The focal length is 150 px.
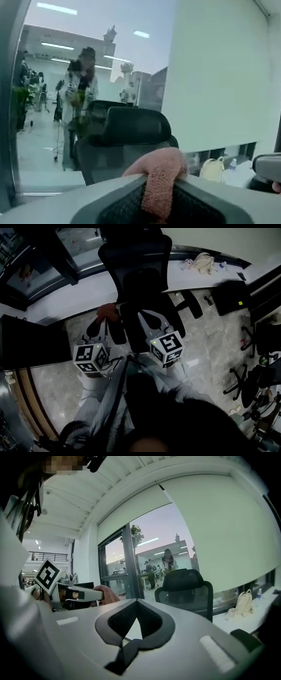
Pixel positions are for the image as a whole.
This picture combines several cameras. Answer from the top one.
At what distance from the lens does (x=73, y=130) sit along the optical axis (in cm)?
80.9

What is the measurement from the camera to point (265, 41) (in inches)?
56.72

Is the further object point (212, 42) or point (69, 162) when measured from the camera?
point (212, 42)

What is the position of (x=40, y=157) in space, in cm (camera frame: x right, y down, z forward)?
(-56.9, 26.5, 75.6)

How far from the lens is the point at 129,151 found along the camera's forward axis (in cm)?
67.9

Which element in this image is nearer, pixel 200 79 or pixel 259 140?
pixel 200 79

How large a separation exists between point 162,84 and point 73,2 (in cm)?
70.5

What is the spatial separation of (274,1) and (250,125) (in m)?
1.75

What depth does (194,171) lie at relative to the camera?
53.29 inches

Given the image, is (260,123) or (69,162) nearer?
(69,162)

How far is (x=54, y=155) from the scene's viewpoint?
2.597ft

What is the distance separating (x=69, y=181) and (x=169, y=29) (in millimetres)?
1179

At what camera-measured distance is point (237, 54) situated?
114.3cm

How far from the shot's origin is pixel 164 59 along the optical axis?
0.89m

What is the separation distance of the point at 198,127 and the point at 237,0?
1.39 m

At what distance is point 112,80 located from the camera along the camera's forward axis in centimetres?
82.8

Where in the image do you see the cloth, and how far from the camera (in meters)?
(158,181), 0.089 meters

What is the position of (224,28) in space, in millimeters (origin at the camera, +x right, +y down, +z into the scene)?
(713, -714, 1033)
